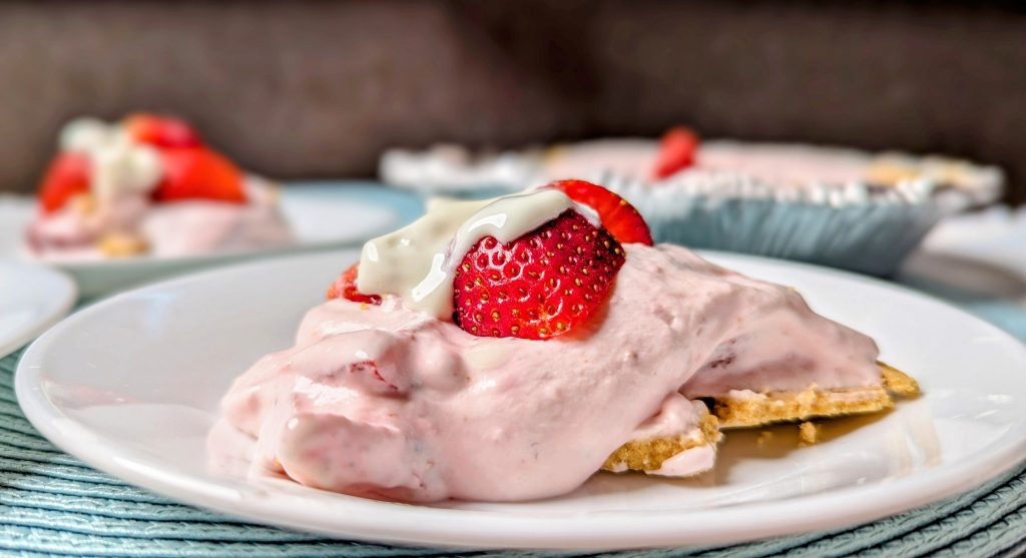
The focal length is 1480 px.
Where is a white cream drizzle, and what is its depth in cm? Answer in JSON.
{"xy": [447, 244], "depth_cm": 28.4}
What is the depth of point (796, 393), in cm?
28.5
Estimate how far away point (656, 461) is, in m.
0.261
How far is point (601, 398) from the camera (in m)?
0.259
